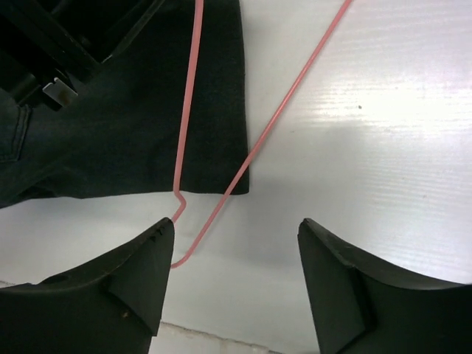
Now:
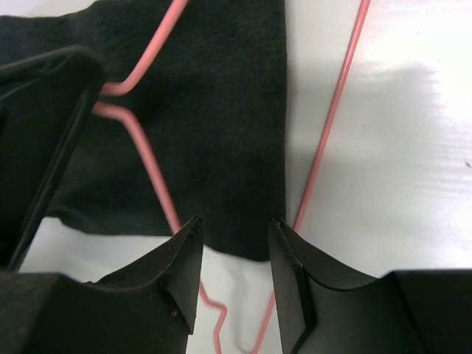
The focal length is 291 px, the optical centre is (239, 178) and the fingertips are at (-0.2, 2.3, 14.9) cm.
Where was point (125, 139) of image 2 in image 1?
[118, 114]
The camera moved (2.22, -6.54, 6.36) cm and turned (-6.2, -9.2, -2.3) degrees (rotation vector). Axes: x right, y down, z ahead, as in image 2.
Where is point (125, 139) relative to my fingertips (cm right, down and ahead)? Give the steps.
Match in image 1: (118, 114)
Lens distortion: small
Without the rotation = (118, 114) rotated by (6.2, 9.2, 2.3) degrees = (170, 80)
Disparity in y = 80 − 139 = -59 px
Pixels from centre = 80 − 178 = -98 px
Depth = (focal length × move down − pixels from centre × move ahead) ÷ disparity = (291 × (-6.54) − (-98) × 6.36) ÷ (-59) = (-1903.14 − (-623.28)) ÷ (-59) = -1279.86 ÷ (-59) = 21.7 cm
Right of the camera = (x − centre x) × depth ÷ focal length = (125 − 239) × 21.7 ÷ 291 = -8.5 cm
Down from the camera = (y − centre y) × depth ÷ focal length = (139 − 178) × 21.7 ÷ 291 = -2.9 cm
Offset = (right, down, depth) − fingertips = (-8.5, -2.9, 21.7) − (-0.2, 2.3, 14.9) = (-8.3, -5.2, 6.8) cm
Between the fingers? no
